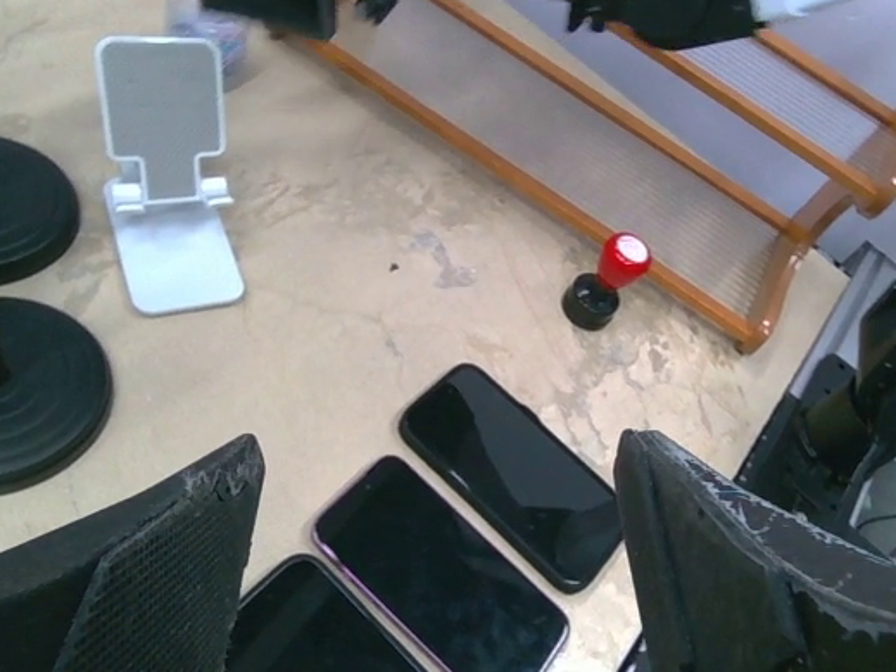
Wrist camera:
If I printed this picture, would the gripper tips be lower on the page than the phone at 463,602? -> No.
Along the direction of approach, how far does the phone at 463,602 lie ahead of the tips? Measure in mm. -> That'd be 79 mm.
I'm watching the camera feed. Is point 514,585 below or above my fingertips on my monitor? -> Point 514,585 appears below the fingertips in the picture.
